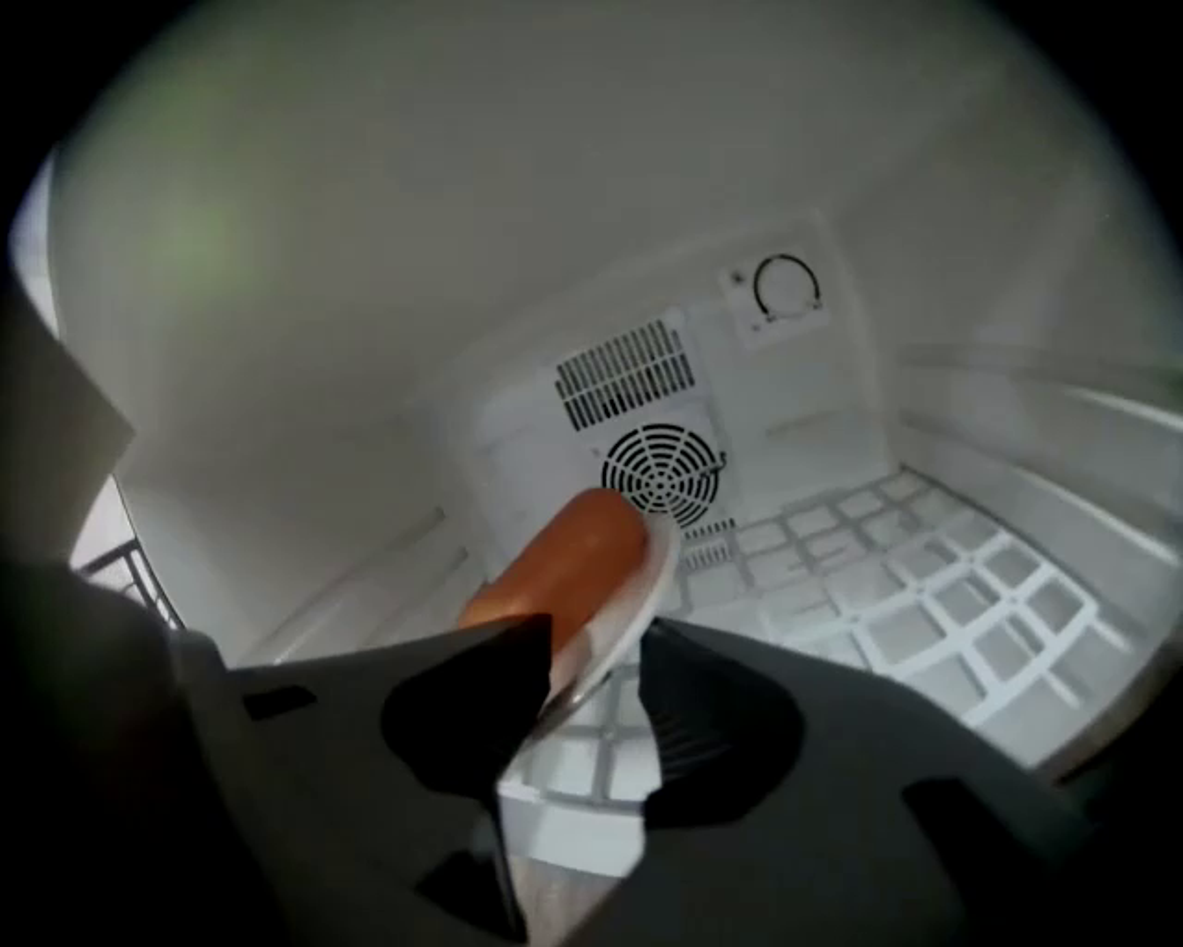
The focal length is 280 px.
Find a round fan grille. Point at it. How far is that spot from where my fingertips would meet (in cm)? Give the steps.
Where the fingertips would meet: pixel (574, 603), depth ≈ 10.7 cm
Round fan grille: pixel (662, 472), depth ≈ 20.9 cm
Forward = object depth − fingertip depth = 20.9 − 10.7 = 10.2 cm
Right of the fingertips ≈ 6.1 cm
Down from the fingertips ≈ -5.3 cm
Total distance = √(forward² + right² + down²) = √(10.2² + 6.1² + (-5.3)²) = 13.0 cm
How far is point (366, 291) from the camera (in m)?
0.11
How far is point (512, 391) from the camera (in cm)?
21.5
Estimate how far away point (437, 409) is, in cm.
22.9
